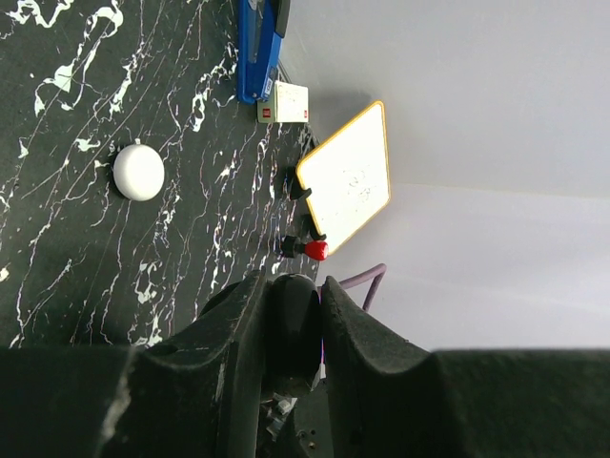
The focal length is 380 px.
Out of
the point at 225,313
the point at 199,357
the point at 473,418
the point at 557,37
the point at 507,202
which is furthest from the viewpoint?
the point at 507,202

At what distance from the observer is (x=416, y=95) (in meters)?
0.647

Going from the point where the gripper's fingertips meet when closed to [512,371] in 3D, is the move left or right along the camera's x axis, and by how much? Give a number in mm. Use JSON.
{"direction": "right", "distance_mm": 21}

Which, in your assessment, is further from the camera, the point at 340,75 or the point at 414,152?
the point at 414,152

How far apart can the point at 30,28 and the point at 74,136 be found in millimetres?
73

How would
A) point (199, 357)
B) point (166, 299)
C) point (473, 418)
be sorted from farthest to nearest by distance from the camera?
point (166, 299)
point (199, 357)
point (473, 418)

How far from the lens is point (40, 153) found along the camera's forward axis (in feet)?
0.845

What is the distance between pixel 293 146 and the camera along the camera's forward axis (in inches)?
26.43

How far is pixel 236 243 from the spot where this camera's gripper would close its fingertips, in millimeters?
380

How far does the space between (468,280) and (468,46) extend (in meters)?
0.483

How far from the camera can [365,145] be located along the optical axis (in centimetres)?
71.0

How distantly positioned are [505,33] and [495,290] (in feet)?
1.660

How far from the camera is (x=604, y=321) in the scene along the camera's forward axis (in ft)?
2.311

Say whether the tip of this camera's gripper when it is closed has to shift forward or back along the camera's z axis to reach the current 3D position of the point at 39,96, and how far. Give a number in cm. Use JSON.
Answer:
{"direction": "forward", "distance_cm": 10.4}

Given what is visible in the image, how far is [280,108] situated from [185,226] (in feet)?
0.753

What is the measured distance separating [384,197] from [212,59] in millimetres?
548

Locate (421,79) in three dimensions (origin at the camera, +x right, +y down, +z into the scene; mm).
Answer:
(203, -249, 608)

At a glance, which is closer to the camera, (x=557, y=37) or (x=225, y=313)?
(x=225, y=313)

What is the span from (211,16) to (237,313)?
0.424 metres

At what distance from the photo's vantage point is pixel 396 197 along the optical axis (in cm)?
93.7

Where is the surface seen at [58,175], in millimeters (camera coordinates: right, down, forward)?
(-176, -41, 272)

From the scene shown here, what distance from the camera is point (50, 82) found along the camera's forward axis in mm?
259

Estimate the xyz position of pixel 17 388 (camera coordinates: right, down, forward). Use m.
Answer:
(-0.024, 0.013, 0.032)

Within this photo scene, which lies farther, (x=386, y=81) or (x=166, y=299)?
(x=386, y=81)

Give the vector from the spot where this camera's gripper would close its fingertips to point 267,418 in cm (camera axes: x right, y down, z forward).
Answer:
(-2.0, 11.5, 11.7)

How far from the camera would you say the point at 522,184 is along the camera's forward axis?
2.698 feet

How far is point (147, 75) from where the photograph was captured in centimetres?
34.0
